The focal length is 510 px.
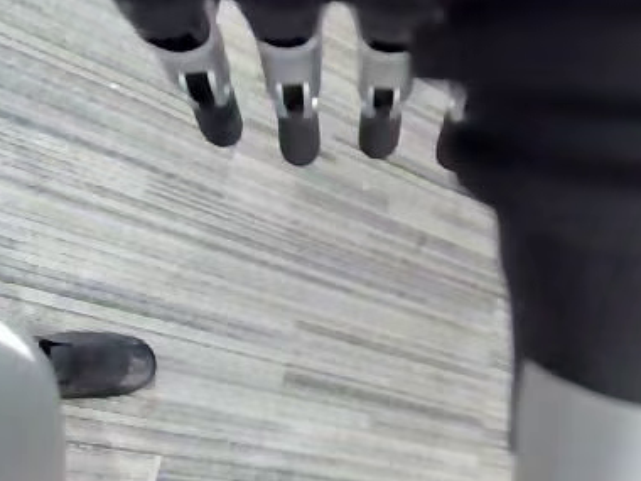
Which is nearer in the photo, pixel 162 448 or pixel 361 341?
pixel 162 448

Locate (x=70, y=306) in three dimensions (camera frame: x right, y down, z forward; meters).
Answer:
(-0.288, 0.077, 0.602)

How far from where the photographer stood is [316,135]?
0.19 m

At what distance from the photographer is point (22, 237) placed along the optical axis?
60.0 cm

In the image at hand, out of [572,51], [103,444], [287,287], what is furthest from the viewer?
[287,287]

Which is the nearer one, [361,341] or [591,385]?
[591,385]

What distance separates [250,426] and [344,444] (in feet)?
0.47

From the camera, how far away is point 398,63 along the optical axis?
0.13 meters

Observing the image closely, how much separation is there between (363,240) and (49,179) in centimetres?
43.4

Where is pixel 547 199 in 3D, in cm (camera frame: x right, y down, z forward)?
(2.6, -0.5, 5.6)

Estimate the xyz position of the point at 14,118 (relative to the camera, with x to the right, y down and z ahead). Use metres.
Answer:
(-0.359, -0.142, 0.625)

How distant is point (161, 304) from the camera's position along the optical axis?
647 mm

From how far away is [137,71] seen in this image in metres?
0.71

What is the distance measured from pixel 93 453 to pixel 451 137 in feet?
2.06

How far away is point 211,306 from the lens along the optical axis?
2.208 ft

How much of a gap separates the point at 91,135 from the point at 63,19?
157 millimetres

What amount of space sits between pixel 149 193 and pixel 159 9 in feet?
1.98

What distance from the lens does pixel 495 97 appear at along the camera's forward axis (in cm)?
5.7

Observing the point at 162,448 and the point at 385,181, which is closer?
the point at 162,448

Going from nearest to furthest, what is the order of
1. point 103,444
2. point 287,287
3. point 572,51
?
point 572,51 → point 103,444 → point 287,287

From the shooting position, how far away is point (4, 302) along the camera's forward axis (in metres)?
0.58

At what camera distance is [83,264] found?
2.033 feet

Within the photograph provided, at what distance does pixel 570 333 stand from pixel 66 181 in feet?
2.20
